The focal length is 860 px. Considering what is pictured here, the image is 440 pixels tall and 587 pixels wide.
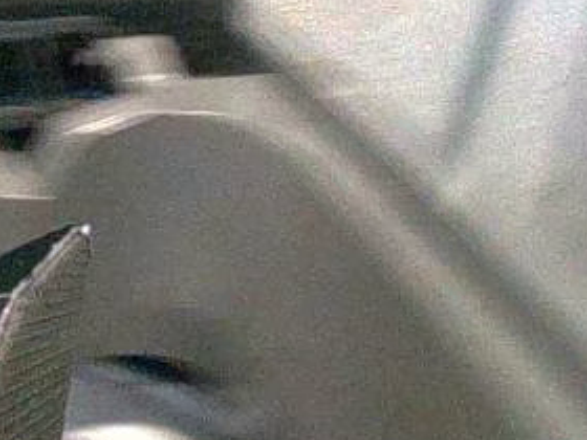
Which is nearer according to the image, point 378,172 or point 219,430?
point 378,172

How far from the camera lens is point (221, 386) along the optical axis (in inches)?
11.36

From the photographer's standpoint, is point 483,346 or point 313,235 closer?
point 483,346

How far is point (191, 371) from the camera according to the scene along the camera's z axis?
29.6cm

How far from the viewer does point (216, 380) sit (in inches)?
11.39

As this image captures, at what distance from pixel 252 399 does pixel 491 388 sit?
0.348 ft

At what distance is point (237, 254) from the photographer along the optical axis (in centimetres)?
25.5

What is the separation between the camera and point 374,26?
52.8 centimetres

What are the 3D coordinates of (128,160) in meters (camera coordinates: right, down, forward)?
(-0.048, -0.018, 0.248)

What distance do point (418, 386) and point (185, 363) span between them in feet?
0.367

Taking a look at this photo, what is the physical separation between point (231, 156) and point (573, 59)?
17.48 inches

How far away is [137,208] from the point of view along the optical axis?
0.256m

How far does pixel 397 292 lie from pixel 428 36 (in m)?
0.376

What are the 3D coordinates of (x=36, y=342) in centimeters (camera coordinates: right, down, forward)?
(-2.7, 1.3, 9.0)

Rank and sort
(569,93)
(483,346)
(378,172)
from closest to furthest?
(483,346), (378,172), (569,93)

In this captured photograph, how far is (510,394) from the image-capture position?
18.3cm

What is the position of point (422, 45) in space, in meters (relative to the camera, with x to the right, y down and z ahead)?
(0.083, -0.114, 0.556)

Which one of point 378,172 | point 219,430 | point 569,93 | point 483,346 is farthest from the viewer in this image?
point 569,93

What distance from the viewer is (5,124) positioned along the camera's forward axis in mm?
247

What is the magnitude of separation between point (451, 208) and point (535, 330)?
42 mm

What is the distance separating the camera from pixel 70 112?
249 millimetres

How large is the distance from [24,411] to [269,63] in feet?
0.649
